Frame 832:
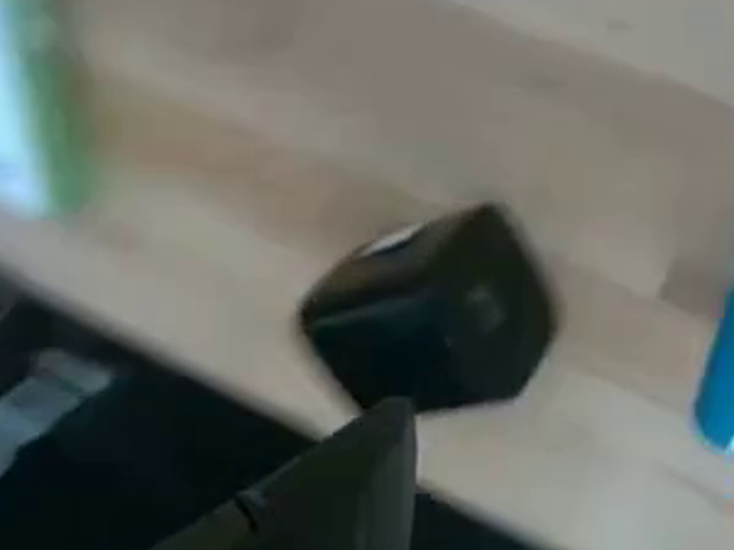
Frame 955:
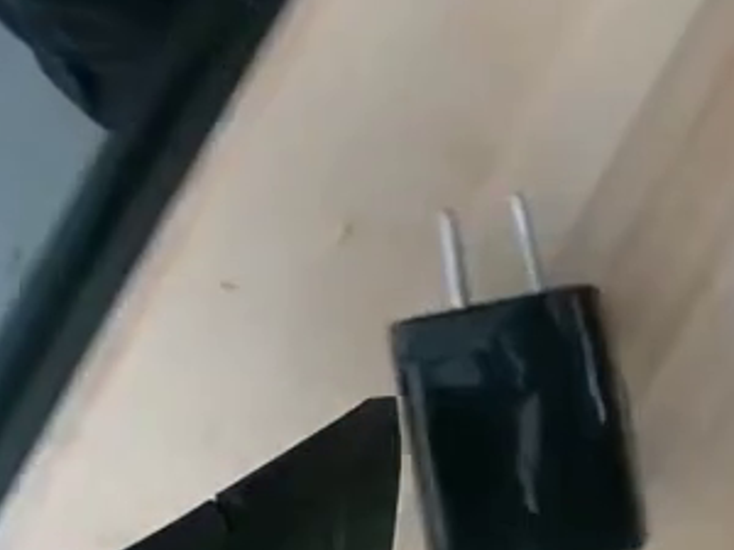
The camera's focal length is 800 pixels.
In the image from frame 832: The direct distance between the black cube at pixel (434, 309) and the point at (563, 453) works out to 7.2 cm.
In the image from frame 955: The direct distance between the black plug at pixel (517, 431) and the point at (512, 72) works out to 6.8 cm.
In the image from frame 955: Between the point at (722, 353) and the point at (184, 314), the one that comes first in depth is the point at (722, 353).
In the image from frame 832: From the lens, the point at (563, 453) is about 19.3 cm away.
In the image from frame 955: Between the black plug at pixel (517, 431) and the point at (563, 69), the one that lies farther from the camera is the point at (563, 69).
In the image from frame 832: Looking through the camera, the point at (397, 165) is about 17.0 cm away.
